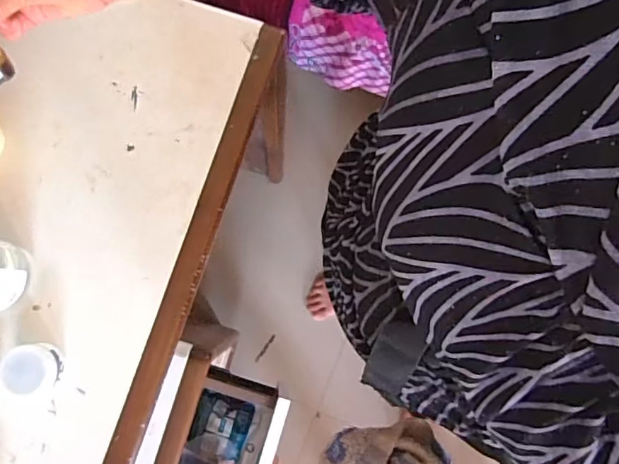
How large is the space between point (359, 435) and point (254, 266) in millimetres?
865

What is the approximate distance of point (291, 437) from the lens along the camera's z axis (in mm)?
1249

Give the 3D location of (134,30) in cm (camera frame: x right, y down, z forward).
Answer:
(-20.8, -24.1, 58.7)

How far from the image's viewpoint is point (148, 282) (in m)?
0.553

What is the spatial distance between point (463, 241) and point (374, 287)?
0.466 ft

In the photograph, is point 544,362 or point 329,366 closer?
point 544,362

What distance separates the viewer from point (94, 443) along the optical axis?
52.5 centimetres

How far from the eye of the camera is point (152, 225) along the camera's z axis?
1.850 feet

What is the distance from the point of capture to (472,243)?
0.238 metres

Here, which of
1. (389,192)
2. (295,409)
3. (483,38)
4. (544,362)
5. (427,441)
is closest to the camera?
(483,38)

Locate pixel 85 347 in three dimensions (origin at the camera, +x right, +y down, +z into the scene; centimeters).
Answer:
(-24.7, 12.8, 54.0)

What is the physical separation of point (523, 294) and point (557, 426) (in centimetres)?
6.6

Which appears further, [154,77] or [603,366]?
[154,77]

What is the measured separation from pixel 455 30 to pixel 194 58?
17.33 inches

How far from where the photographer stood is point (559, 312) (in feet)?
0.706

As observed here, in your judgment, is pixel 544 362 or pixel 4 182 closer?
pixel 544 362

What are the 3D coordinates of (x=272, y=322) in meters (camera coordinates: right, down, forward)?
(-0.096, 0.233, 1.303)

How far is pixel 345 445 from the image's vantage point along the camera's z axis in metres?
0.467

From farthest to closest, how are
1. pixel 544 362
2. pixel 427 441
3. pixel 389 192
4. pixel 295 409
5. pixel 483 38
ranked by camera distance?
pixel 295 409, pixel 427 441, pixel 389 192, pixel 544 362, pixel 483 38

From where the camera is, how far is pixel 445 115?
0.764 feet

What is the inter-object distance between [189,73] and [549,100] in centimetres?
48.2

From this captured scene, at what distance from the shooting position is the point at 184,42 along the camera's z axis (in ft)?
1.940

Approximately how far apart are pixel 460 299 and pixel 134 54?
0.500 metres
